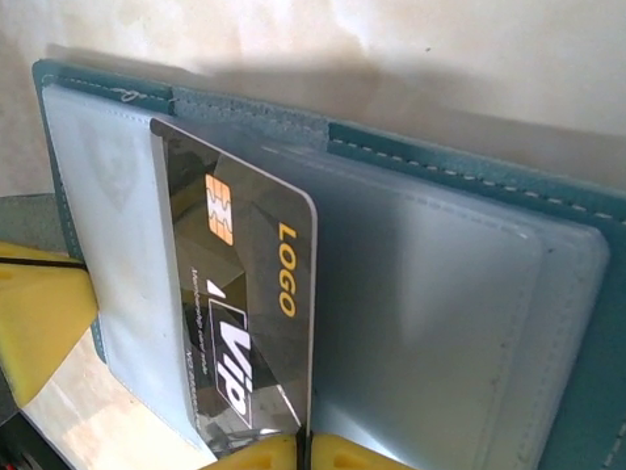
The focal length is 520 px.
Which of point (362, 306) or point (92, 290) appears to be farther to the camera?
point (92, 290)

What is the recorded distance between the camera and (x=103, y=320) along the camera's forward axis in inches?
6.22

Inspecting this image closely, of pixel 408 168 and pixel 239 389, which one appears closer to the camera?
pixel 408 168

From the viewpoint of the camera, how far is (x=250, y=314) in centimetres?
9.6

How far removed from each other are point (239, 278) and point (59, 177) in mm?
77

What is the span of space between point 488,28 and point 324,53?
0.092 ft

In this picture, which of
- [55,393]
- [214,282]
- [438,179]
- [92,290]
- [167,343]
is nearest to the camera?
[438,179]

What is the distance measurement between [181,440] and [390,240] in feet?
0.429

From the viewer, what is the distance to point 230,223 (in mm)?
94

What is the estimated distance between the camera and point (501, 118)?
0.075 m

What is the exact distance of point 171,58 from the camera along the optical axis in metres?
0.114

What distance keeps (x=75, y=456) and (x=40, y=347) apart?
15.5 cm

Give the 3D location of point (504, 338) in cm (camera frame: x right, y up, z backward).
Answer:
(2.7, -1.5, -7.2)

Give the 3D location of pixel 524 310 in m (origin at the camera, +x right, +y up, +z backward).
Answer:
(0.028, -0.010, -0.069)

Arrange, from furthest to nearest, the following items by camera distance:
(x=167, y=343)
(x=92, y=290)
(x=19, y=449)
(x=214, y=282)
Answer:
(x=19, y=449)
(x=92, y=290)
(x=167, y=343)
(x=214, y=282)

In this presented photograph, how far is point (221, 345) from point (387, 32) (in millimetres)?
68

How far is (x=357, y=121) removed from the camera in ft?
0.296

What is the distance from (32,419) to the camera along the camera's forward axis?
28.5 cm

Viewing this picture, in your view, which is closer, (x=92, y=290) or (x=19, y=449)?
(x=92, y=290)

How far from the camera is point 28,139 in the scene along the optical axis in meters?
0.170

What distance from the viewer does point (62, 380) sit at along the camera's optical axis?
0.230 m

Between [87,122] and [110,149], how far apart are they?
0.010 meters

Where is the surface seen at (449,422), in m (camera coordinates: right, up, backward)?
(0.022, -0.030, -0.082)
